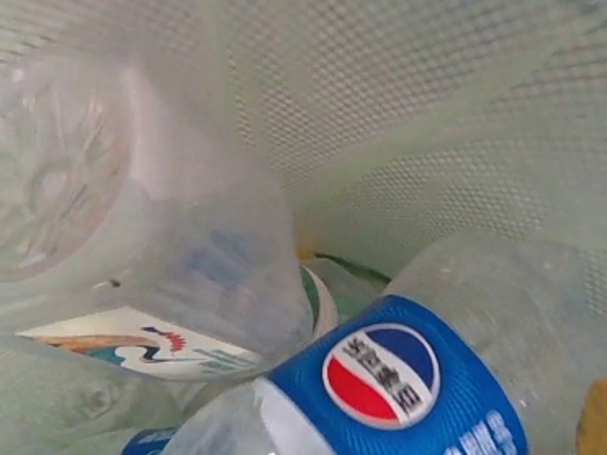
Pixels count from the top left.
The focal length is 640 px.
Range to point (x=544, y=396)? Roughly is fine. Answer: 6in.
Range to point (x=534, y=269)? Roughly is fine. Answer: 6in.
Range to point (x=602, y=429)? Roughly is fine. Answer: 4in.
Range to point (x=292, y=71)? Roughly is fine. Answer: 6in.
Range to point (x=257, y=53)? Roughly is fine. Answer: 6in.
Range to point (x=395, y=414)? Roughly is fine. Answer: 5in.
